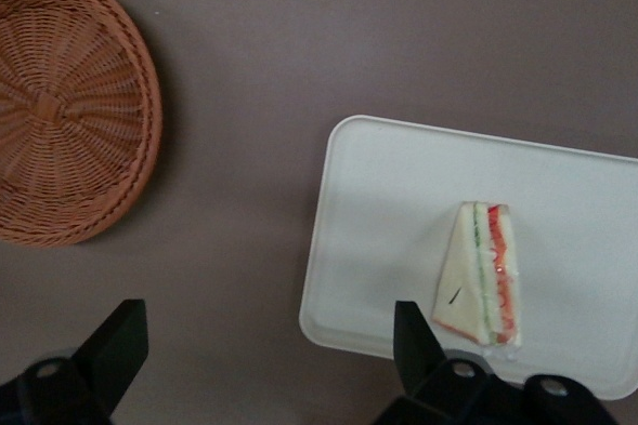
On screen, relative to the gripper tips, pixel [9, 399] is lower.
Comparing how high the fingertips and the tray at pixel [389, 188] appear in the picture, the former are lower.
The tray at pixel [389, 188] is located 312mm from the end effector's fingertips.
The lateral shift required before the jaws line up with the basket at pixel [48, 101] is 271mm to the left.
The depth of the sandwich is 419mm.
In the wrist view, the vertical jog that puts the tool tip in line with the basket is 79mm up.
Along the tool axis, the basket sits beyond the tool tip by 318mm.
